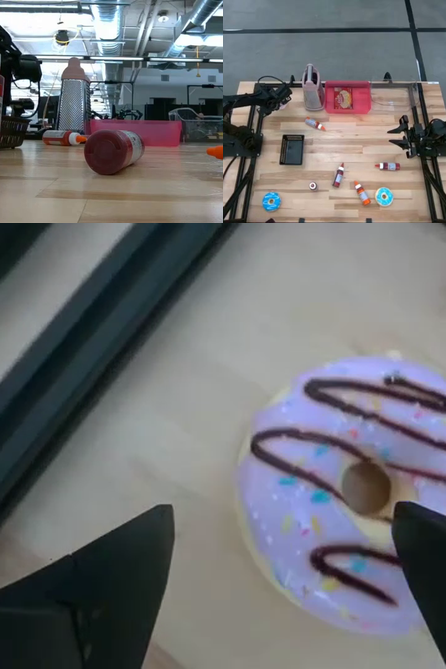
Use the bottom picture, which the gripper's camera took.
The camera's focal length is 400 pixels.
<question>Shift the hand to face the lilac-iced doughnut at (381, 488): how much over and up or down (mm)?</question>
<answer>right 28 millimetres and up 3 millimetres</answer>
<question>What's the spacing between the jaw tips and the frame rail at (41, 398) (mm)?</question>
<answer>roughly 83 millimetres</answer>
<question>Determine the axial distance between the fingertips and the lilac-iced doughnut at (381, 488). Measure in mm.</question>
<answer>roughly 12 millimetres</answer>
